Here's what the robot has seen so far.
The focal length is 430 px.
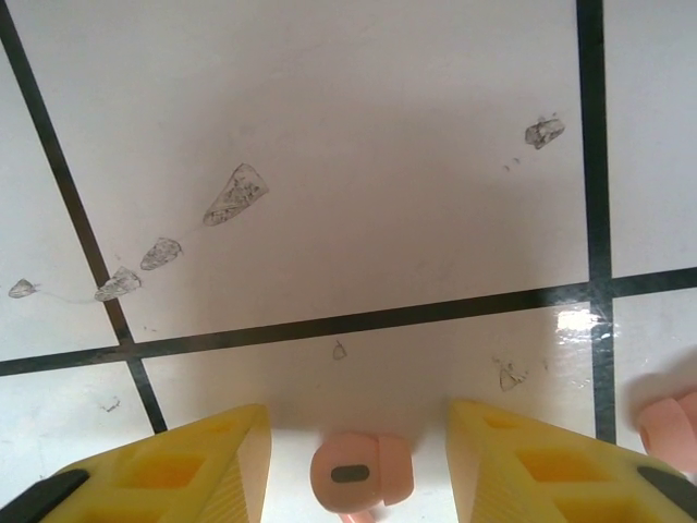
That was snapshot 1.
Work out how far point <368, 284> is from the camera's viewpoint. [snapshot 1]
8.5 cm
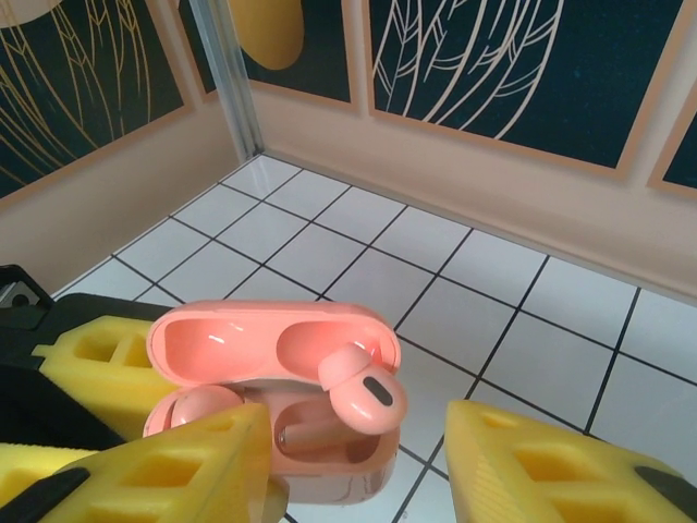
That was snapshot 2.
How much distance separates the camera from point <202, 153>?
74.2 cm
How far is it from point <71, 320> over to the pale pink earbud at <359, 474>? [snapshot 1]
7.3 cm
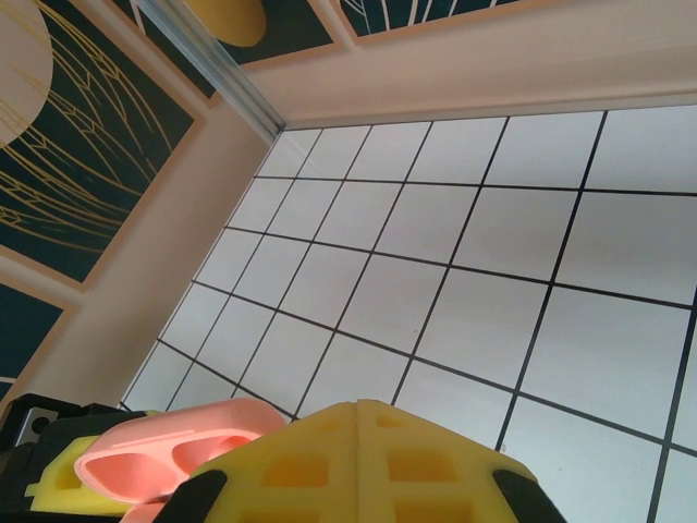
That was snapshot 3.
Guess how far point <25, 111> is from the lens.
53.9 cm
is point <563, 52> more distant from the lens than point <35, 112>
no
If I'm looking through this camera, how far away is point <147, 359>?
63.2 cm
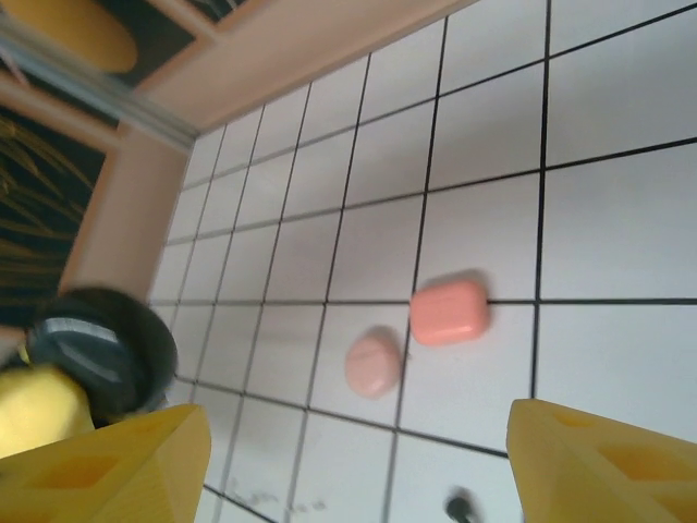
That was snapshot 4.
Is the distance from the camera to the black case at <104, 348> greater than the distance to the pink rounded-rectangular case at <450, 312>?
no
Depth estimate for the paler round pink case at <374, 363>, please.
33.8 cm
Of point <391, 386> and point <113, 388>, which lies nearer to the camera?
point <113, 388>
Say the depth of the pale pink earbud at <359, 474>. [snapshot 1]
8.8 cm
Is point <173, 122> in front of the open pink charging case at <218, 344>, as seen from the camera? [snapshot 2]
no
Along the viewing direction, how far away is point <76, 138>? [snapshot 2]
57.7 cm
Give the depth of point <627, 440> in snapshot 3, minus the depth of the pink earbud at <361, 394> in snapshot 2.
20.3 cm
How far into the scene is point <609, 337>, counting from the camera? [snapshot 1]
8.2 cm
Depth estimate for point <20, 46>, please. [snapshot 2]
49.6 cm
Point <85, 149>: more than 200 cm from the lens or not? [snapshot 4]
no
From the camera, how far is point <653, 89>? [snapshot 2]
38.7 cm
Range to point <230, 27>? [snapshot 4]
54.9 cm
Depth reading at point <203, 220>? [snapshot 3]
73.5 cm
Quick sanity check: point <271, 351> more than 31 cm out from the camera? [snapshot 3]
yes
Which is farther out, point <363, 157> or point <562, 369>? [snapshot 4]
point <363, 157>
